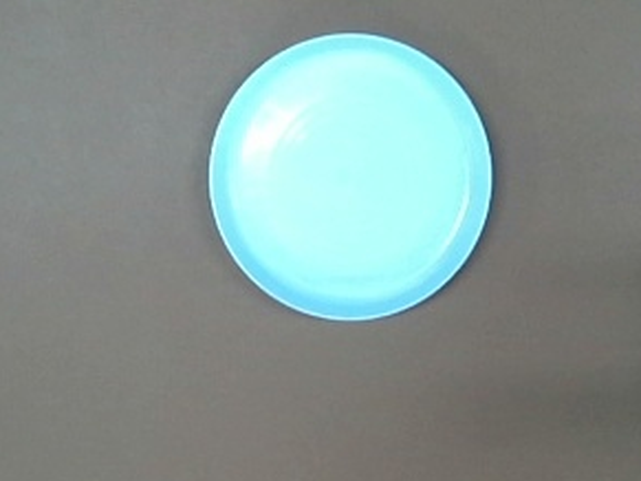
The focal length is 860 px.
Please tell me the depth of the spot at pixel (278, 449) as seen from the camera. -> ~60.1 cm.
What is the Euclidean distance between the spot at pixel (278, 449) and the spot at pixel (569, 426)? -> ~20.6 cm.
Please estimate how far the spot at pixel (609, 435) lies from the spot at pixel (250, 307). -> ~26.7 cm.
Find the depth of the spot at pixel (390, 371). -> ~59.0 cm.
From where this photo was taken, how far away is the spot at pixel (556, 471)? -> ~58.5 cm.
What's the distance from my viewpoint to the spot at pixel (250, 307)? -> ~59.4 cm.
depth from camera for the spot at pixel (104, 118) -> ~59.3 cm.
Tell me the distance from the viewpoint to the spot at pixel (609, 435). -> ~58.1 cm.
